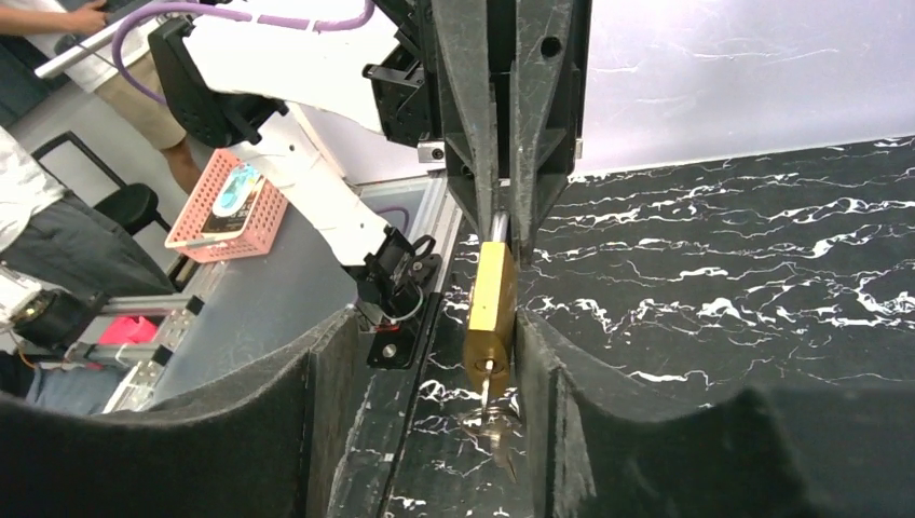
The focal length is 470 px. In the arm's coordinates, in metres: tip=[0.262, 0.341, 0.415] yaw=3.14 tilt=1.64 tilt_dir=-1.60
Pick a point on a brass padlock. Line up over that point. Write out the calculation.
Brass padlock: at (491, 303)
Spot straight below the gripper: below the image
Gap right in the image ≈ 0.024 m
Gap up in the image ≈ -0.014 m (measured parallel to the ground, though from here the point appears above the landing spot)
Image right, in the arm's axes = (cos(yaw), sin(yaw)) = (cos(3.14), sin(3.14)) = (-1.000, 0.002)
Image up, in the arm's axes = (-sin(yaw), cos(yaw)) = (-0.002, -1.000)
Move = gap right * image right + gap up * image up = 0.024 * (-1.000, 0.002) + (-0.014) * (-0.002, -1.000) = (-0.024, 0.014) m
New position = tip + move = (0.262, 0.341) + (-0.024, 0.014) = (0.238, 0.355) m
Length of the move = sqrt((-0.024)^2 + 0.014^2) = 0.028 m
Already lined up (within 0.02 m)? 0.028 >= 0.02, so no
